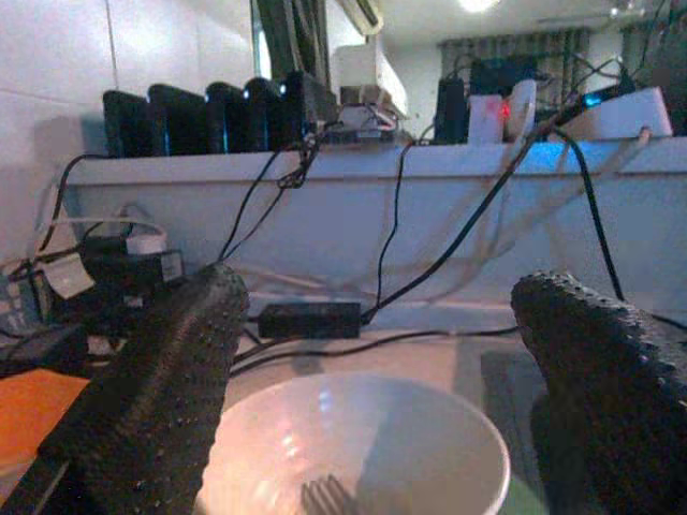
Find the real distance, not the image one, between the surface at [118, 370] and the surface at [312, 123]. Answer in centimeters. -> Roughly 60.3 cm in a straight line.
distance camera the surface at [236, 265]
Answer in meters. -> It's about 0.619 m away.
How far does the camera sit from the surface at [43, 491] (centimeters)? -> It's roughly 5.2 cm from the lens.
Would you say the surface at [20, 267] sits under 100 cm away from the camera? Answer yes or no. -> yes
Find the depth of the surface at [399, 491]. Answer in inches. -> Its depth is about 10.5 in.
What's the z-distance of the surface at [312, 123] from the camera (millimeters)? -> Looks like 629 mm.
